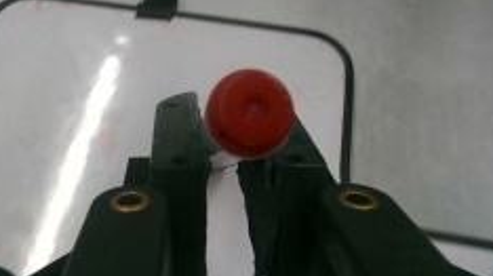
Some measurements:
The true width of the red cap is 15 millimetres.
